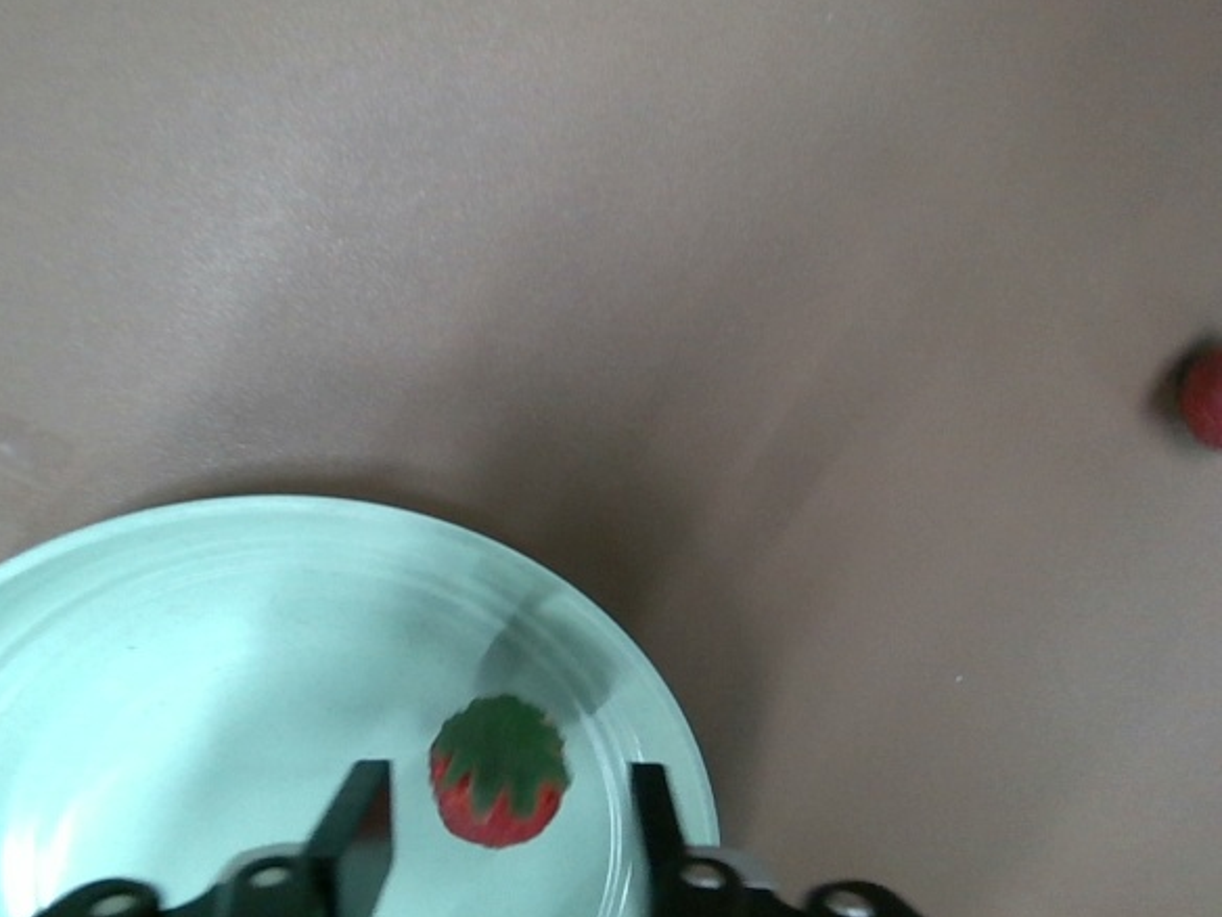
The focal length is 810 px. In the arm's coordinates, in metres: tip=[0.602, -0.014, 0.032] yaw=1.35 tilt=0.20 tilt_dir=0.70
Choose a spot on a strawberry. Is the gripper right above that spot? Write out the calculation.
Strawberry: pixel (499, 767)
Going straight down, the gripper lands at: (507, 804)
Error right in the picture ≈ -0.001 m
Error up in the picture ≈ 0.006 m
Picture right, in the arm's axes = (cos(yaw), sin(yaw)) = (cos(1.35), sin(1.35)) = (0.219, 0.976)
Picture up, in the arm's axes = (-sin(yaw), cos(yaw)) = (-0.976, 0.219)
Move = error right × picture right + error up × picture up = -0.001 × (0.219, 0.976) + 0.006 × (-0.976, 0.219) = (-0.006, 0.000) m
Goal = tip + move = (0.602, -0.014) + (-0.006, 0.000) = (0.596, -0.014) m
Length of the move = √((-0.006)² + 0.000²) = 0.006 m
Lined up (within 0.02 m)? 0.006 < 0.02, so yes
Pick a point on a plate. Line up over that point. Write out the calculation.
Plate: pixel (149, 698)
Going straight down, the gripper lands at: (507, 804)
Error right in the picture ≈ -0.078 m
Error up in the picture ≈ 0.014 m
Picture right, in the arm's axes = (cos(yaw), sin(yaw)) = (cos(1.35), sin(1.35)) = (0.219, 0.976)
Picture up, in the arm's axes = (-sin(yaw), cos(yaw)) = (-0.976, 0.219)
Move = error right × picture right + error up × picture up = -0.078 × (0.219, 0.976) + 0.014 × (-0.976, 0.219) = (-0.031, -0.073) m
Goal = tip + move = (0.602, -0.014) + (-0.031, -0.073) = (0.571, -0.087) m
Length of the move = √((-0.031)² + (-0.073)²) = 0.079 m
Lined up before moving (within 0.02 m)? 0.079 ≥ 0.02, so no
